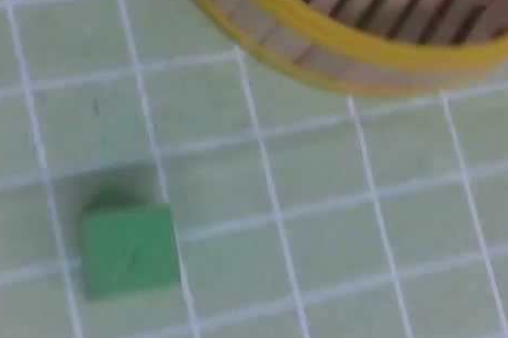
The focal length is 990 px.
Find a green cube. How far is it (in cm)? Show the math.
Position in the image: (128, 234)
Endpoints: (82, 256), (177, 246)
Span in the image = √((177 - 82)² + (256 - 246)²) = 96 px
Real span ≈ 3.8 cm
Depth = focal length · real span / span in the image = 990 · 3.8 / 96 = 39.2 cm
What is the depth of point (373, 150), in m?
0.469
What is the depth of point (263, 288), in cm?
44.1
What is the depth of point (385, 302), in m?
0.455
